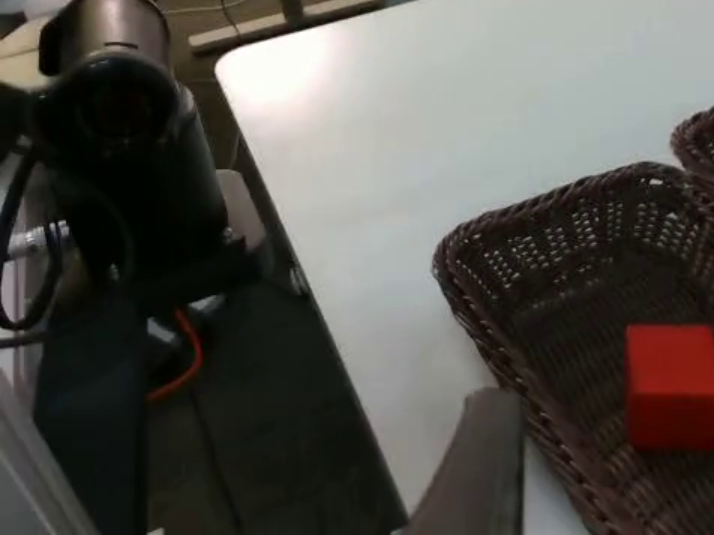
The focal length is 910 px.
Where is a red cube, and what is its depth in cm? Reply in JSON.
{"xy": [675, 373], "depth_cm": 50.0}
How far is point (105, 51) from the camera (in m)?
0.485
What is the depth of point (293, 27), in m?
2.519
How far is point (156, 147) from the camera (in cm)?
52.4
